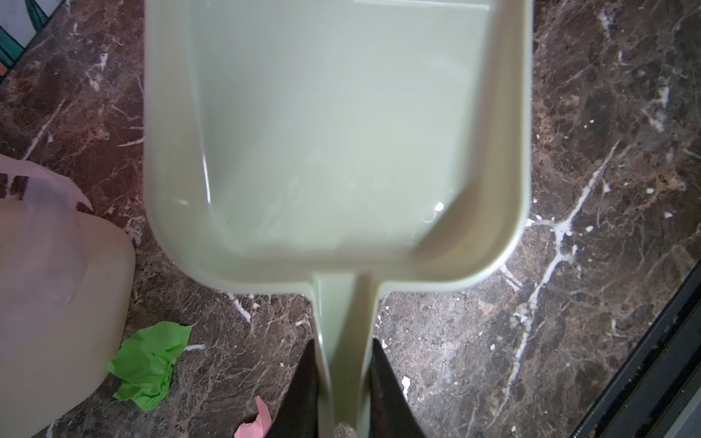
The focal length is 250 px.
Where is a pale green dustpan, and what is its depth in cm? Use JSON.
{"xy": [333, 132], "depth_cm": 9.0}
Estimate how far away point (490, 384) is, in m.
0.238
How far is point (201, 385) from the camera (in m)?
0.257
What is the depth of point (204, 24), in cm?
8.7
